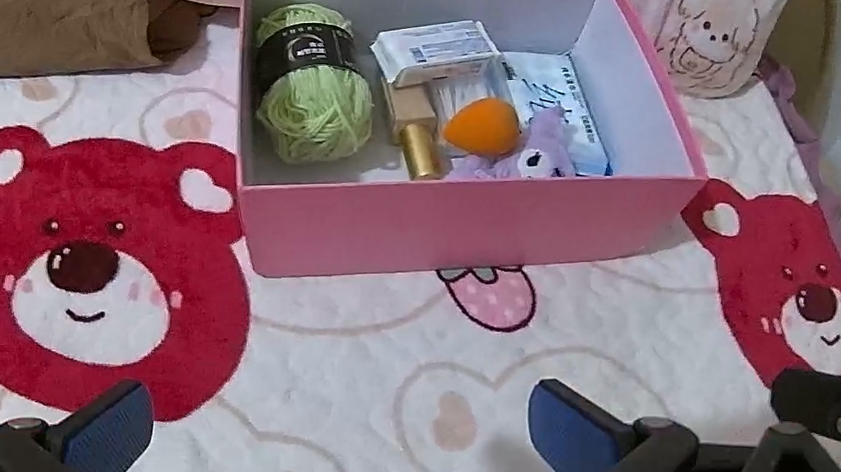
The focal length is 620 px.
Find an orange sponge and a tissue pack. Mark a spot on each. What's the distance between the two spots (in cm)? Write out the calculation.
Orange sponge: pixel (481, 125), depth: about 39.9 cm
Tissue pack: pixel (567, 106), depth: about 46.6 cm
Difference across the image: about 9.6 cm
Depth difference = 46.6 - 39.9 = 6.7 cm
Straight-line distance = sqrt(difference across the image^2 + depth difference^2) = sqrt(9.6^2 + 6.7^2) = 11.7 cm
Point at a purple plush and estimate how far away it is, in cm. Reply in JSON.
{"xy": [526, 161], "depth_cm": 40.8}
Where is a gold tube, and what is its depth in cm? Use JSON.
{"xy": [421, 142], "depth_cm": 43.0}
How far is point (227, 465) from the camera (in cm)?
33.7
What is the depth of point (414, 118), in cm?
43.2
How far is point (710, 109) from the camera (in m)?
0.499
